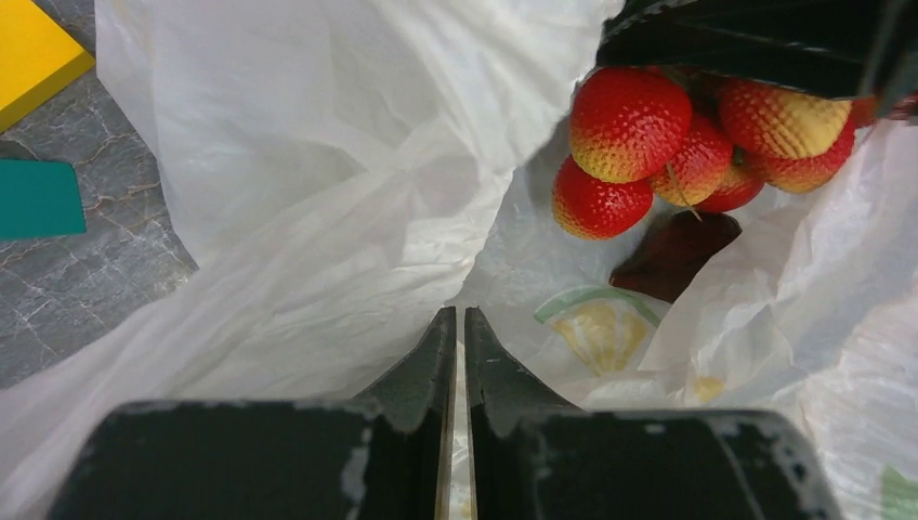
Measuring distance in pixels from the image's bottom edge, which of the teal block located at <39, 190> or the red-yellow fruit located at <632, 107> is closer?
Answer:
the teal block
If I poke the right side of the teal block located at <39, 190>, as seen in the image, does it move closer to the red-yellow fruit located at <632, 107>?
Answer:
no
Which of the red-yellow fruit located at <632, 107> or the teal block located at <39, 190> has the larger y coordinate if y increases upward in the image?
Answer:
the red-yellow fruit
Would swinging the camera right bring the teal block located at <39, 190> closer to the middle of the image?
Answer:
no
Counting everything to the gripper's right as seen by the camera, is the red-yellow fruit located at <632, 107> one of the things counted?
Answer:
yes
